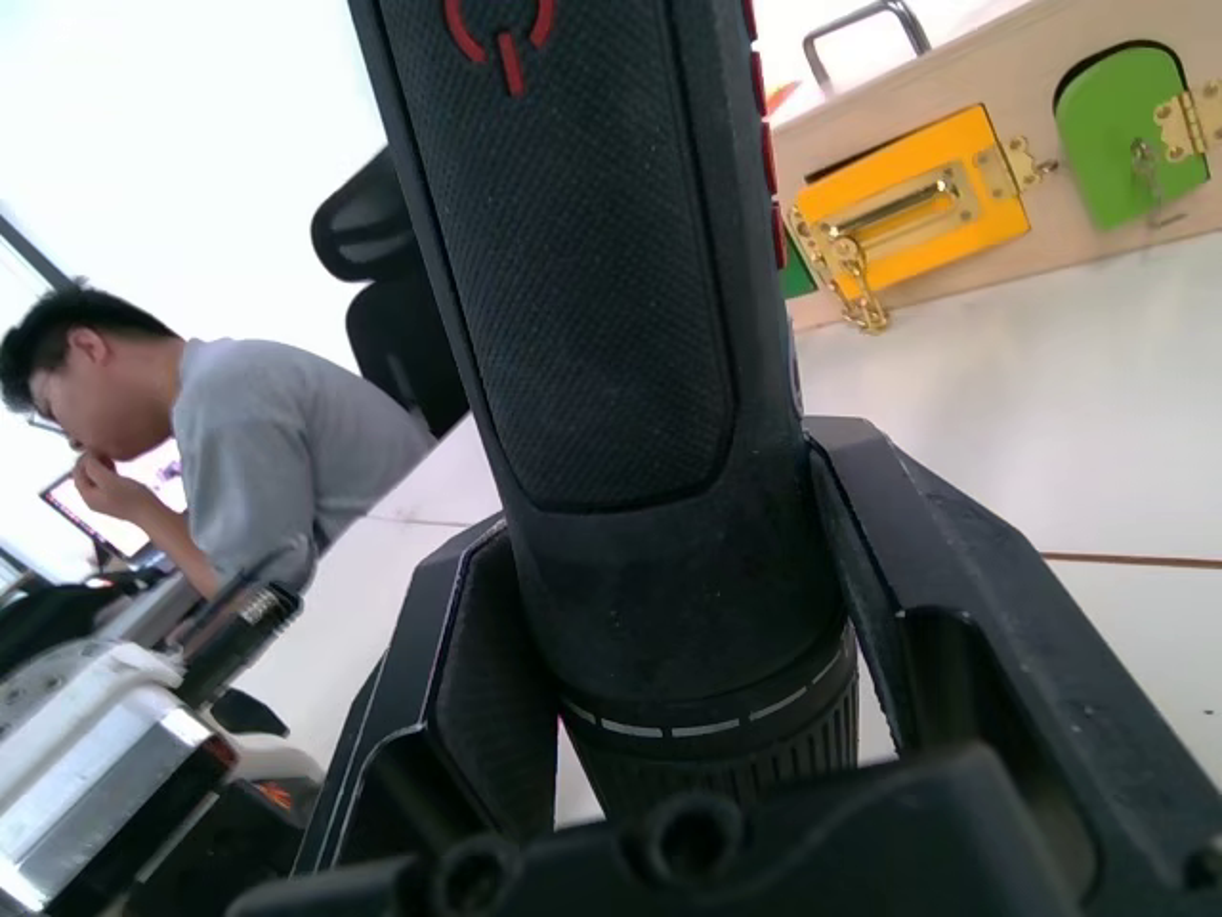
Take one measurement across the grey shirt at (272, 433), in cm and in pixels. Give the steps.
Real size ≈ 27.1 cm
Edges: (189, 522), (336, 366)
Size in the image = √((336 − 189)² + (522 − 366)²) = 214 px
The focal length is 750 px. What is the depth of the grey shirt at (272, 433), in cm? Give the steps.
Distance from the camera = focal length × real size / size in the image = 750 × 27.1 / 214 = 95.0 cm
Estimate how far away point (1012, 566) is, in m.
0.060
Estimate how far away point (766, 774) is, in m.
0.079
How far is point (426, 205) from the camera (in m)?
0.064
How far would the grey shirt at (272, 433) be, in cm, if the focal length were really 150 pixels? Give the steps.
Distance from the camera = focal length × real size / size in the image = 150 × 27.1 / 214 = 19.0 cm
